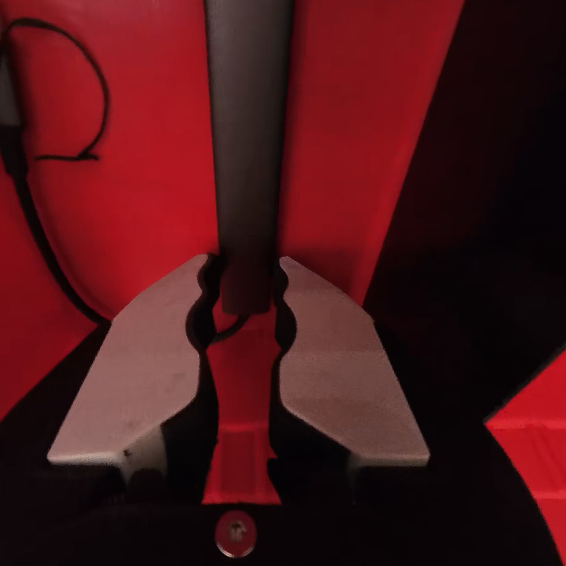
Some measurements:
Of the two, the surface at 285,402 and the surface at 400,114, which one is farther back? Answer: Of the surface at 285,402 and the surface at 400,114, the one with the larger depth is the surface at 400,114.
Between the surface at 524,398 and the surface at 292,298, which is at greater depth? Answer: Checking the surface at 524,398 against the surface at 292,298, the farther from the camera turns out to be the surface at 524,398.
the surface at 457,328 or the surface at 279,521 nearer to camera Answer: Comparing how far the surface at 457,328 and the surface at 279,521 are from the camera, the nearer is the surface at 279,521.
What distance separates the surface at 492,226 from the camera? Report lengths in millimeters. Answer: The surface at 492,226 lies at roughly 85 mm from the camera.
